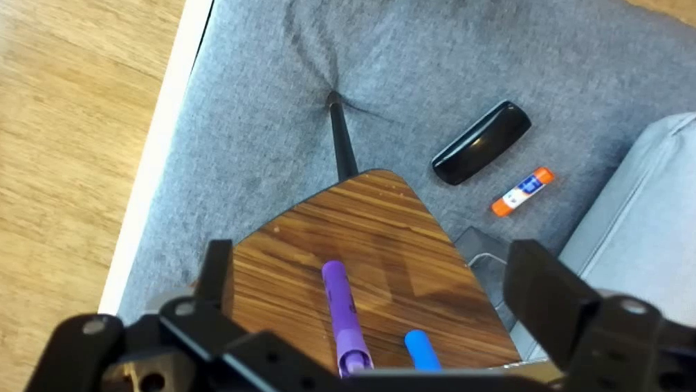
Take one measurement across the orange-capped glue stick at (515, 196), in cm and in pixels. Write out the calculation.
True size: about 11.1 cm
Opposite edges: (495, 212), (550, 171)
Apparent size = sqrt((550 - 495)^2 + (212 - 171)^2) = 69 px
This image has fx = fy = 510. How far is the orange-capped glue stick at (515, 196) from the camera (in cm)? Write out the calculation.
Depth = focal length * true size / apparent size = 510 * 11.1 / 69 = 82.0 cm
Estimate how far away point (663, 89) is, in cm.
75.7
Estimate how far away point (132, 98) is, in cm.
130.3
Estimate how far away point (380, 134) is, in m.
0.852
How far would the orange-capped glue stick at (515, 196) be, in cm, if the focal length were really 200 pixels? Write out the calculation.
Depth = focal length * true size / apparent size = 200 * 11.1 / 69 = 32.2 cm
